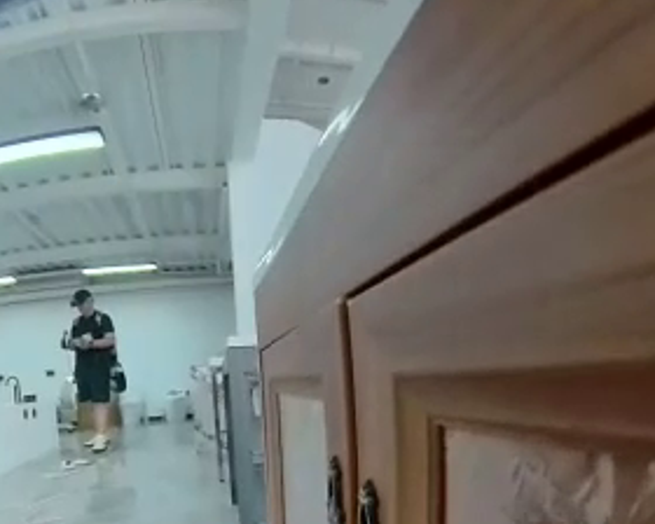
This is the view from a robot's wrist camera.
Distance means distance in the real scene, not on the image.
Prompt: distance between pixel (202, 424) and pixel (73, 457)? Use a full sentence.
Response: Measured in 3D, the distance from pixel (202, 424) to pixel (73, 457) is 1.36 m.

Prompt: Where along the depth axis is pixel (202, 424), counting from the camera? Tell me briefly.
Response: The range from the camera to pixel (202, 424) is 2.96 m.

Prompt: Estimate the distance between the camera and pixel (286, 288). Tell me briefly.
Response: Looking through the camera, pixel (286, 288) is about 0.28 m away.

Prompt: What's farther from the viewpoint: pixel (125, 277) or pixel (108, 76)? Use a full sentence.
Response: Between pixel (125, 277) and pixel (108, 76), the greater distance from the camera belongs to pixel (125, 277).

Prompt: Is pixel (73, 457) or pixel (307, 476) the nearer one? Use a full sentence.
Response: When pixel (73, 457) and pixel (307, 476) are compared by distance to the camera, the closer is pixel (307, 476).

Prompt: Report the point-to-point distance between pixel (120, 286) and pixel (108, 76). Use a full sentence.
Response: The direct distance between pixel (120, 286) and pixel (108, 76) works out to 3.47 m.

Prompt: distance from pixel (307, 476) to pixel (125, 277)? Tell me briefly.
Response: The straight-line distance between pixel (307, 476) and pixel (125, 277) is 5.60 m.

